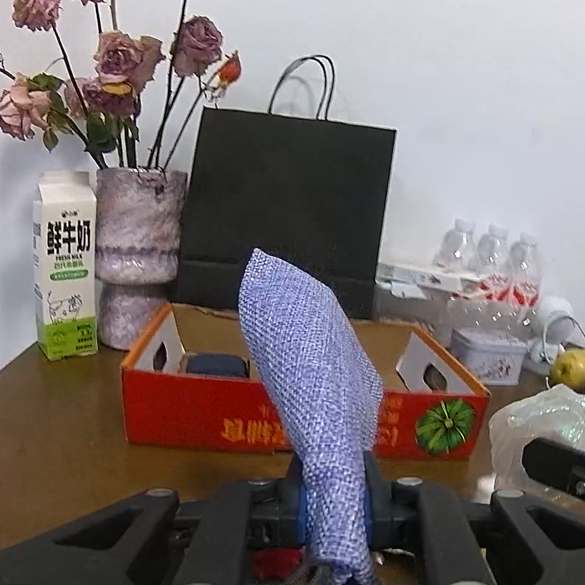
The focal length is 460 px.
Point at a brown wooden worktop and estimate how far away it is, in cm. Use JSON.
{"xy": [17, 443], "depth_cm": 33.1}
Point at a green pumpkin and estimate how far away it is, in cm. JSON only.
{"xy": [445, 427], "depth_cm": 41.3}
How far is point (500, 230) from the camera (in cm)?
69.4
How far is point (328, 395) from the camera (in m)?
0.131
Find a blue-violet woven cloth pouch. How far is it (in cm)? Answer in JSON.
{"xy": [314, 393], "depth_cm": 13.1}
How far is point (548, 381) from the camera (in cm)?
68.0
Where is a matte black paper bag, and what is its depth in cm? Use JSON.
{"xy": [289, 208], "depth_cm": 55.8}
